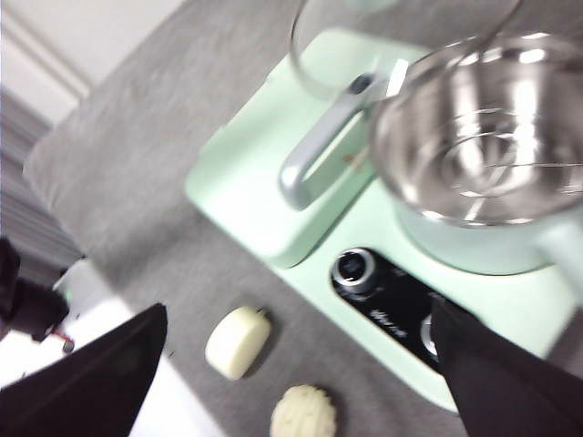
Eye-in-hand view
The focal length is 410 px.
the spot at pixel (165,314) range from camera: 0.123 m
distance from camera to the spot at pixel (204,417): 0.395 m
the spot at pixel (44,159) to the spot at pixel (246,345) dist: 0.568 m
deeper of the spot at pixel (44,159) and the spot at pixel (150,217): The spot at pixel (44,159)
